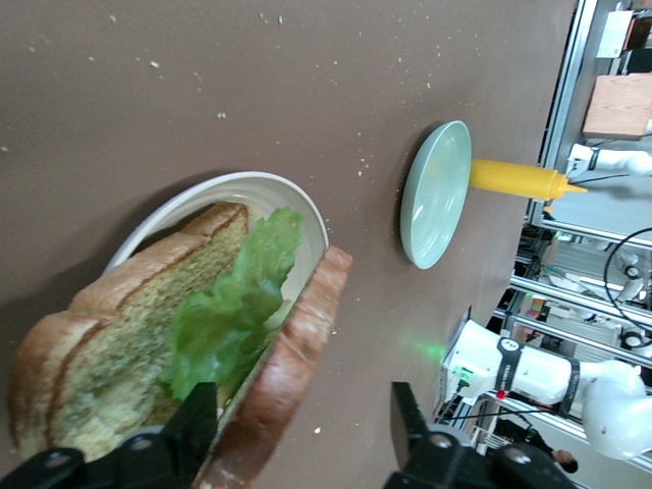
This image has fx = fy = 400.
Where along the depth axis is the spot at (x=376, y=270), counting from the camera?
The camera is 18.7 inches from the spot at (x=376, y=270).

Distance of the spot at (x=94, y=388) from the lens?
Maybe 6.3 inches.

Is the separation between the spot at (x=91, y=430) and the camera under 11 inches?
Yes.

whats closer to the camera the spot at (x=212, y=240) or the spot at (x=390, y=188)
It's the spot at (x=212, y=240).

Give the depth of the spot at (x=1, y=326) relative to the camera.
The spot at (x=1, y=326) sits about 6.7 inches away.

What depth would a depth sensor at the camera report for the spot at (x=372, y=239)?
Maybe 17.5 inches.

